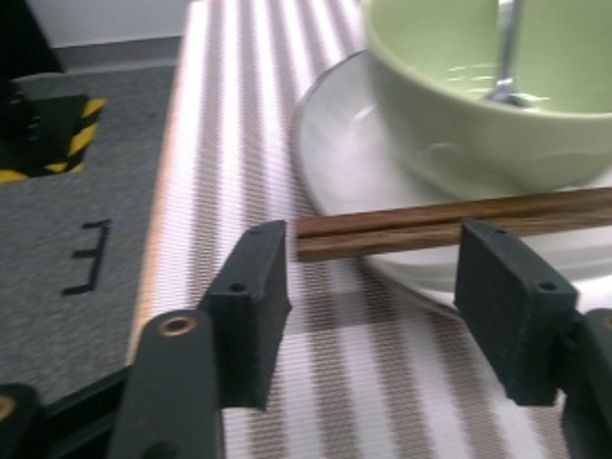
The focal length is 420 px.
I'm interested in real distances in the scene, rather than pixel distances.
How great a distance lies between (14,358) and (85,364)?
0.471 ft

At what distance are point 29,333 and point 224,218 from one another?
34.02 inches

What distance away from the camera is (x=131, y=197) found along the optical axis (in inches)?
42.02

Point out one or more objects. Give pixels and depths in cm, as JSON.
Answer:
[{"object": "chopsticks", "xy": [517, 207], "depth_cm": 13.4}, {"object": "plate", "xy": [337, 144], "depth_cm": 19.8}]

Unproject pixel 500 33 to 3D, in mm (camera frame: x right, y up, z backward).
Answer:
(92, 93, -191)

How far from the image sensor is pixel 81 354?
2.689 ft

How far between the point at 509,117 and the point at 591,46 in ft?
0.349

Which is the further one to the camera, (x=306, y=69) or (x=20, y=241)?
(x=20, y=241)

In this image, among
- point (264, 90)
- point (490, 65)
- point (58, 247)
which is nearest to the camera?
point (490, 65)

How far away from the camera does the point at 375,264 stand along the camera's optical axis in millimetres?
124

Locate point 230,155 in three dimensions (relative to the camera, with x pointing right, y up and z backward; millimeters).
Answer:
(-39, 38, -220)

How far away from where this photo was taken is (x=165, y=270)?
6.98 inches

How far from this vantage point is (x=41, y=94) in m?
1.386

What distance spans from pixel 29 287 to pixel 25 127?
0.530m

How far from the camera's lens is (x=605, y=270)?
15.0 cm

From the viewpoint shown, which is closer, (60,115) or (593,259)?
(593,259)

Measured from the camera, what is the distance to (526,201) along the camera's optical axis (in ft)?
0.445

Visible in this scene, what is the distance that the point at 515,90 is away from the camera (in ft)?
0.659
